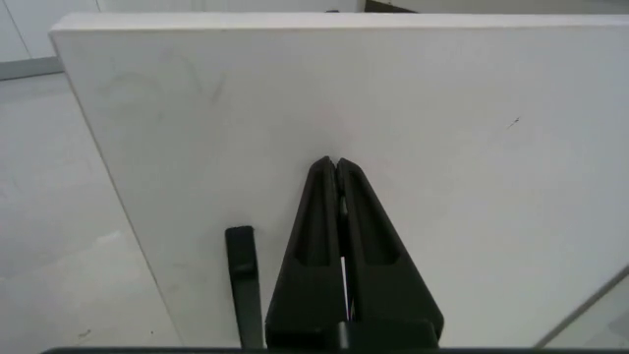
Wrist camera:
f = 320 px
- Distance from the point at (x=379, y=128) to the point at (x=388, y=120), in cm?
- 0.4 cm
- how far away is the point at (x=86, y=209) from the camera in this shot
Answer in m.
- 1.001 m
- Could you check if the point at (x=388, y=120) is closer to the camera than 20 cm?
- Yep
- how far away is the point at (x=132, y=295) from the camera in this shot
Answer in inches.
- 31.4 in
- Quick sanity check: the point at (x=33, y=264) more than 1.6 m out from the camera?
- Nope
